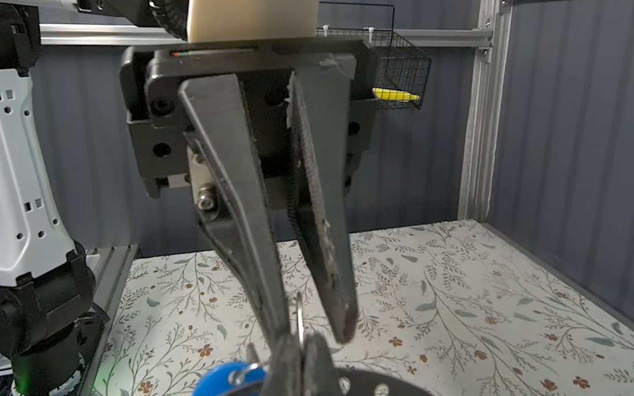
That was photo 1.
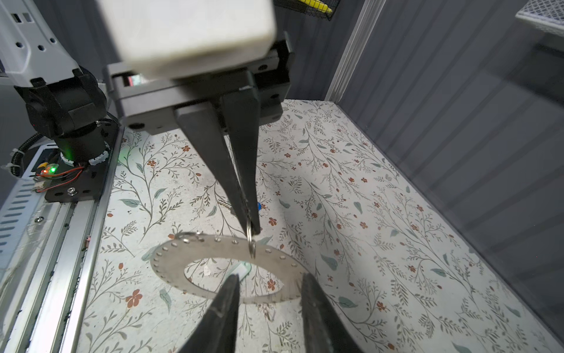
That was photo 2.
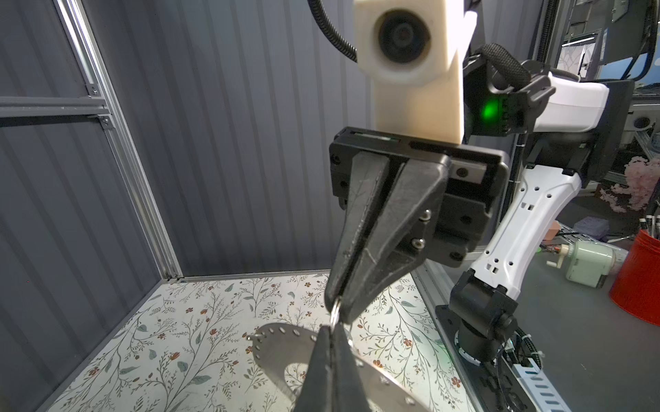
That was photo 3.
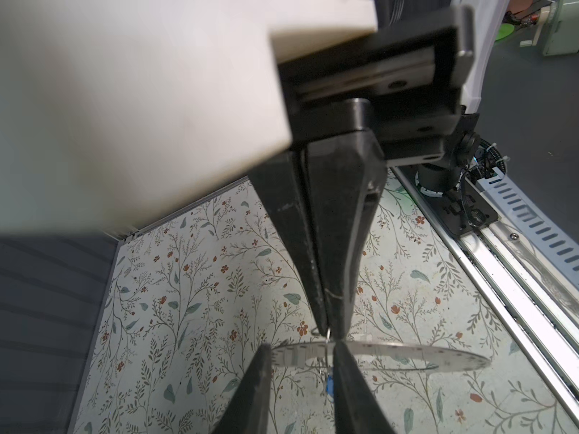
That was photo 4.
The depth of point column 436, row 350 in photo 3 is 43.4 cm.
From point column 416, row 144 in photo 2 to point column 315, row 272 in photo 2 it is 48.9 cm.
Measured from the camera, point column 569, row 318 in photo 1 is 60.5 cm away.
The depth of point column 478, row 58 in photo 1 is 80.3 cm.
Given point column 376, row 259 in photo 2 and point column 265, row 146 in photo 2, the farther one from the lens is point column 265, row 146 in photo 2.
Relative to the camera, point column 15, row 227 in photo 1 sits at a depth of 37.9 cm.
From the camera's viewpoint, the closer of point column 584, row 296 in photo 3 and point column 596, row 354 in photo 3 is point column 596, row 354 in photo 3.
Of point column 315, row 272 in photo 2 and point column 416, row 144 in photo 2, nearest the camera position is point column 315, row 272 in photo 2.
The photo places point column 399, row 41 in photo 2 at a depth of 60.0 cm.
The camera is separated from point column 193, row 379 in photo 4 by 41.1 cm.
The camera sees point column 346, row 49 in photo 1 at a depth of 16.0 cm.
